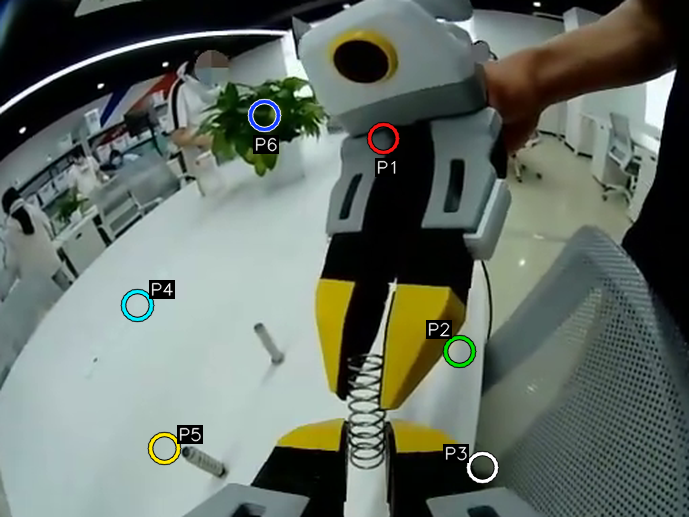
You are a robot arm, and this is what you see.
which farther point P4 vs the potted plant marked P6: The potted plant marked P6
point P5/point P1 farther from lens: Point P5
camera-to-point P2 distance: 10.6 inches
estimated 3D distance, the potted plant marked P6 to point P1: 23.9 inches
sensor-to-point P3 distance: 7.2 inches
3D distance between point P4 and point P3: 24.2 inches
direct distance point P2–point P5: 13.8 inches
